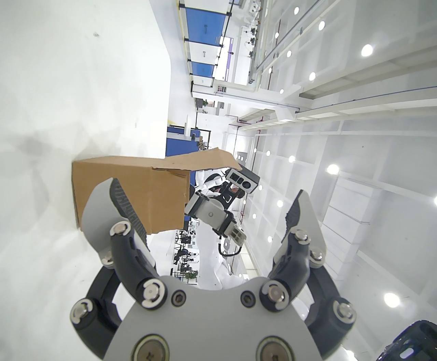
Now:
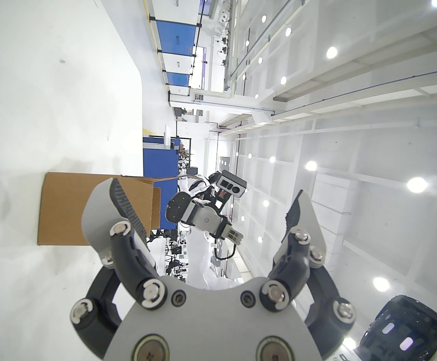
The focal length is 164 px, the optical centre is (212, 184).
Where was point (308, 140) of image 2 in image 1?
[332, 142]
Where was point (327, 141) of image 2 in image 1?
[353, 145]
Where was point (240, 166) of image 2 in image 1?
[257, 163]
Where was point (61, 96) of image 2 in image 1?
[94, 74]
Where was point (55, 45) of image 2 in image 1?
[92, 16]
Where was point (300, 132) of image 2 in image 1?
[325, 132]
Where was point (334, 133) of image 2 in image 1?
[362, 136]
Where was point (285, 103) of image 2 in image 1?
[312, 101]
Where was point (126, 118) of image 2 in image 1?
[154, 105]
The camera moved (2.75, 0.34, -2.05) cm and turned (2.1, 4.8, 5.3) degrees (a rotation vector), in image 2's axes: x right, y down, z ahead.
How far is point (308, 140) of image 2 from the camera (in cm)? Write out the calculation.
Same point in image 1: (332, 142)
Lens distortion: small
Without the rotation = (332, 142) rotated by (-2.1, -4.8, -5.3) degrees = (307, 141)
Shift in x = 307 - 308 = -1 px, too small to triangulate
Depth ≈ 542.9 cm
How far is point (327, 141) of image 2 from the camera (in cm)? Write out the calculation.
Same point in image 1: (353, 145)
Lens distortion: too large to triangulate
Depth ≈ 501.9 cm
